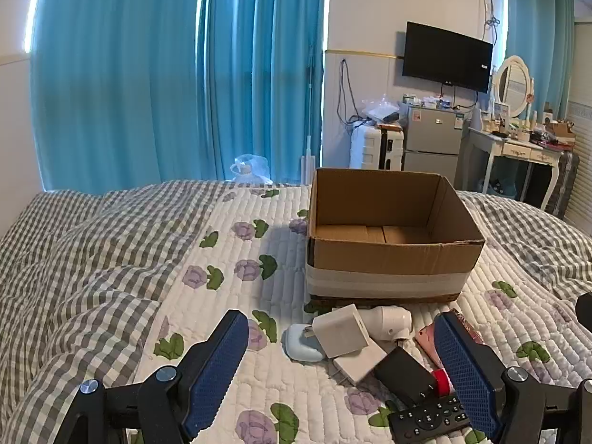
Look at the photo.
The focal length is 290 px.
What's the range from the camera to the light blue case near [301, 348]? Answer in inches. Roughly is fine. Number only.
12

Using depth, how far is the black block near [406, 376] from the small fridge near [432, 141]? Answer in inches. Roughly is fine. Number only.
70

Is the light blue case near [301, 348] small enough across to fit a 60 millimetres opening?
yes

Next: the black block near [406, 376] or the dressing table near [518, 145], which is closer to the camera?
black block

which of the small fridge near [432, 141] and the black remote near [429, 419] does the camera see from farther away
small fridge

